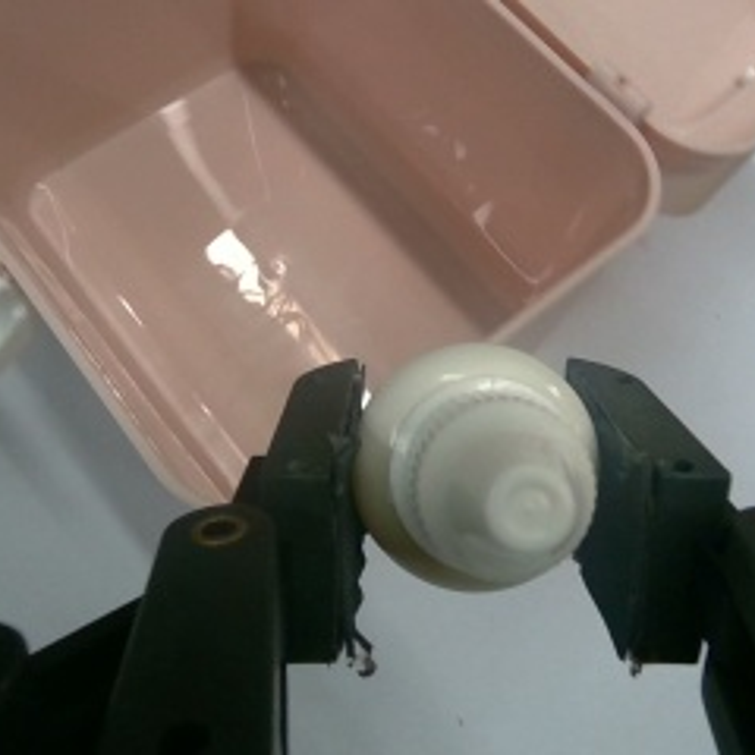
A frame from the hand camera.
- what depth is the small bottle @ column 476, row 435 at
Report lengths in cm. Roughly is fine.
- 8 centimetres
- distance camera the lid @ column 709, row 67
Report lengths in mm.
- 250 millimetres
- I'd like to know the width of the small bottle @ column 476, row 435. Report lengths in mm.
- 28 millimetres
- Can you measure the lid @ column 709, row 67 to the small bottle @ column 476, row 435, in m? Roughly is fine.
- 0.24 metres
